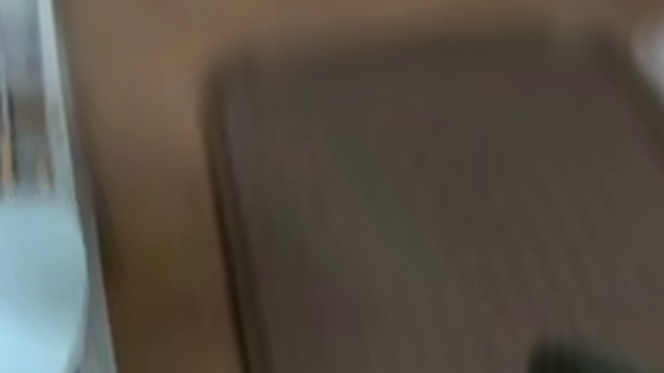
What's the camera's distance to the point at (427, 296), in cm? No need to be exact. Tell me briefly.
About 48 cm.
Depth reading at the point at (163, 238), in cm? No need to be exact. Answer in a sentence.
I'd say 48 cm.
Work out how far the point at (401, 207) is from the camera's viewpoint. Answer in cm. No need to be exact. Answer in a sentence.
It's roughly 51 cm from the lens.
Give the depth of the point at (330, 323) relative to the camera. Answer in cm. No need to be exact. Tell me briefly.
Roughly 46 cm.
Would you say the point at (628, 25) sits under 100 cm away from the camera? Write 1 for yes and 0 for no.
1
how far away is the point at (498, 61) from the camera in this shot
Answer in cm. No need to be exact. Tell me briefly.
Depth: 58 cm.
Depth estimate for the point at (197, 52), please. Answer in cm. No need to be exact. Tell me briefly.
Depth: 55 cm.
